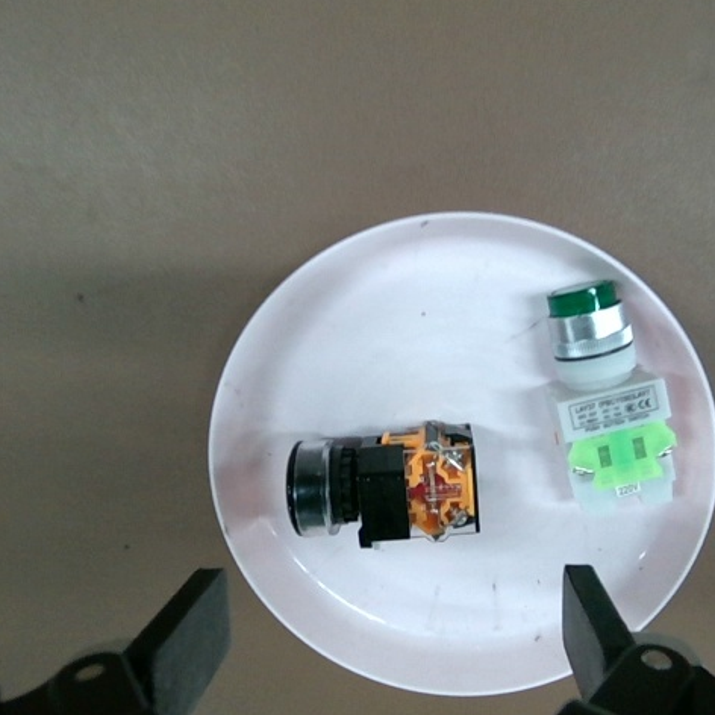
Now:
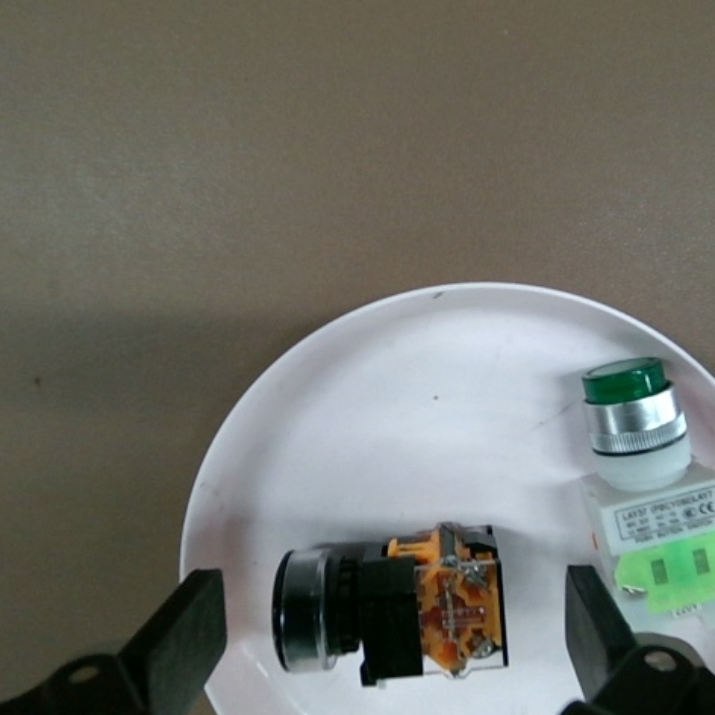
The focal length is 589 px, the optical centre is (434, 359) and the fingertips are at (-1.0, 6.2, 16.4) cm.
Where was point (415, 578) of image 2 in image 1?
[404, 460]
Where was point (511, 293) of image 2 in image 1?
[487, 222]
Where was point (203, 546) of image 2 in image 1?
[228, 437]
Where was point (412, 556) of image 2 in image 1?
[402, 444]
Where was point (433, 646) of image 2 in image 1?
[419, 515]
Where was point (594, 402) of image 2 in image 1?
[555, 316]
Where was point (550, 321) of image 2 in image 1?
[522, 248]
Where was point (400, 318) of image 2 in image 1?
[393, 245]
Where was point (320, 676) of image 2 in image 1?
[327, 541]
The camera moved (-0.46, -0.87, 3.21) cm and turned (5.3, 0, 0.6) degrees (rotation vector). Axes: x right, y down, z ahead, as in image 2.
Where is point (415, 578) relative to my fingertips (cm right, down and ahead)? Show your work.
Same point in image 1: (404, 460)
Lens distortion: small
With the camera's turn undone = (404, 460) rotated by (-5.3, 0, -0.6) degrees = (405, 517)
Parallax in y = 517 - 578 = -61 px
Pixels from centre = 517 - 359 = 158 px
Depth = (focal length * move down - pixels from centre * move ahead) / parallax = (589 * (-0.87) - 158 * 3.21) / (-61) = (-512.43 - 507.18) / (-61) = -1019.61 / (-61) = 16.7 cm
Right of the camera = (x - centre x) * depth / focal length = (415 - 434) * 16.7 / 589 = -0.5 cm
Down from the camera = (y - centre y) * depth / focal length = (578 - 359) * 16.7 / 589 = 6.2 cm
Offset = (right, down, depth) - fingertips = (-0.5, 6.2, 16.7) - (-1.0, 6.2, 16.4) = (0.5, 0.0, 0.3) cm
Between the fingers? yes
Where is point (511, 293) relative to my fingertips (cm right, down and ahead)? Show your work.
Same point in image 1: (487, 222)
Lens distortion: small
With the camera's turn undone = (487, 222) rotated by (-5.3, 0, -0.6) degrees = (485, 278)
Parallax in x = 485 - 511 = -26 px
Pixels from centre = 485 - 434 = 51 px
Depth = (focal length * move right - pixels from centre * move ahead) / parallax = (589 * (-0.46) - 51 * 3.21) / (-26) = (-270.94 - 163.71) / (-26) = -434.65 / (-26) = 16.7 cm
Right of the camera = (x - centre x) * depth / focal length = (511 - 434) * 16.7 / 589 = 2.2 cm
Down from the camera = (y - centre y) * depth / focal length = (293 - 359) * 16.7 / 589 = -1.9 cm
Offset = (right, down, depth) - fingertips = (2.2, -1.9, 16.7) - (-1.0, 6.2, 16.4) = (3.2, -8.1, 0.3) cm
Between the fingers? no
